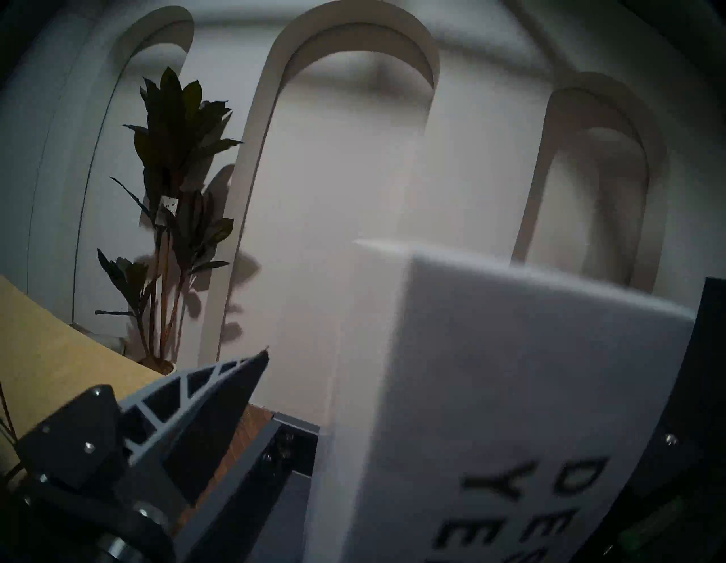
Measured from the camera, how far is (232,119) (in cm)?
118.6

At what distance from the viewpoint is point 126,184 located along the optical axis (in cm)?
147.7

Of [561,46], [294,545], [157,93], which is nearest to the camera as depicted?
[294,545]

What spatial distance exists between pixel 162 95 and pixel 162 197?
1.320 ft

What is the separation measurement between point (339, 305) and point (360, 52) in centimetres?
131.8

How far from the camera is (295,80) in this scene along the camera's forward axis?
132.6 cm

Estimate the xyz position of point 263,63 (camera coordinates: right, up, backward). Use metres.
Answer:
(-0.450, 1.027, -1.142)

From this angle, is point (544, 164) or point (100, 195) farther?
point (100, 195)

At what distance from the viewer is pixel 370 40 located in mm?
1261

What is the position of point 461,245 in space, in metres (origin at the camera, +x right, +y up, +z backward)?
(0.434, 0.160, -1.150)

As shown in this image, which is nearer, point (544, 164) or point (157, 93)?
point (157, 93)

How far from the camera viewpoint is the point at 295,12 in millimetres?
1096

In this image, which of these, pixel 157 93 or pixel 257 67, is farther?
pixel 257 67

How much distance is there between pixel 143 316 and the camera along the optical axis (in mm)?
1246

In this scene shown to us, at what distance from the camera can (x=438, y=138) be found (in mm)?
1112

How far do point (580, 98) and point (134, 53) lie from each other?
2.80 metres

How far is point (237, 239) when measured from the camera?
1.44 metres

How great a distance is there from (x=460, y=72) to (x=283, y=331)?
4.943 ft

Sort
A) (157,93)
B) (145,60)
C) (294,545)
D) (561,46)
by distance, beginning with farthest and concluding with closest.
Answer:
(145,60) → (561,46) → (157,93) → (294,545)

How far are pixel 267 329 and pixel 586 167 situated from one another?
1.89 metres

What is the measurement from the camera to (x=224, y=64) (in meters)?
1.16

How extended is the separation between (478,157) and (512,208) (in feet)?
0.86

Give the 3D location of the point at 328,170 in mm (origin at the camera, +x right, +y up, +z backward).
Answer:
(-155, 565, -1360)
